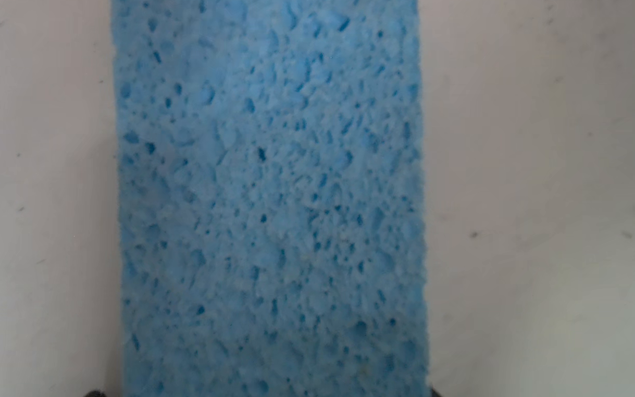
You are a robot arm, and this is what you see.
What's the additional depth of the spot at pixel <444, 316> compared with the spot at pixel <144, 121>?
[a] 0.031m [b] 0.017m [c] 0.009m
[a]

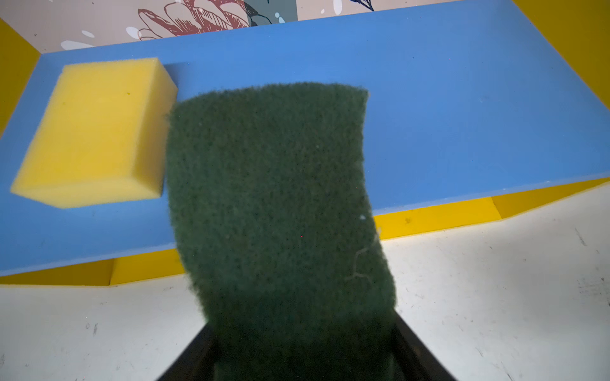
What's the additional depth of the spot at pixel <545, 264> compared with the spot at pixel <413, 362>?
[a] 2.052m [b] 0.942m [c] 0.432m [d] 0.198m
[d]

